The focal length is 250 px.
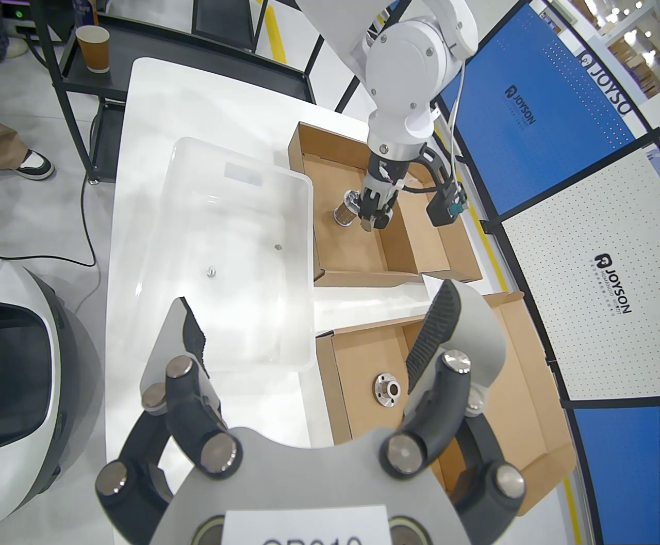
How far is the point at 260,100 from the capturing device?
1.731 ft

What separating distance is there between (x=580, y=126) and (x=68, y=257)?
10.235 feet

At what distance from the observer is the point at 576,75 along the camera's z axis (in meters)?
1.617

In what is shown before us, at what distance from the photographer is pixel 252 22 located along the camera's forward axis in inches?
61.77

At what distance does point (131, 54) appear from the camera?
70.3 centimetres

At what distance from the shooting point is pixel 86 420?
77.3 cm

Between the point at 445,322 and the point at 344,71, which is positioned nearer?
the point at 445,322

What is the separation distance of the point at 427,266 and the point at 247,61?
0.961 m

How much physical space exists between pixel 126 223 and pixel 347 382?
0.405 m

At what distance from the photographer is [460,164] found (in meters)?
2.293

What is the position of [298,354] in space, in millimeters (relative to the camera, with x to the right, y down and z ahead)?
(-36, 119, 344)

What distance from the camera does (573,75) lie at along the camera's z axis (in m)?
1.634

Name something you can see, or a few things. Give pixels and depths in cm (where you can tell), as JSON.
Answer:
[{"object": "white worktop", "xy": [149, 97], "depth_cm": 41.8}, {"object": "clear bin", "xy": [181, 171]}]

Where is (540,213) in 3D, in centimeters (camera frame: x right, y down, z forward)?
(170.9, -43.8, 186.6)

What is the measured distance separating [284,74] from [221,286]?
96.5cm

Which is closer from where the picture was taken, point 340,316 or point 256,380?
point 256,380

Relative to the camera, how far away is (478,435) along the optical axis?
0.071 metres

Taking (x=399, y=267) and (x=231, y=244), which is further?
(x=399, y=267)
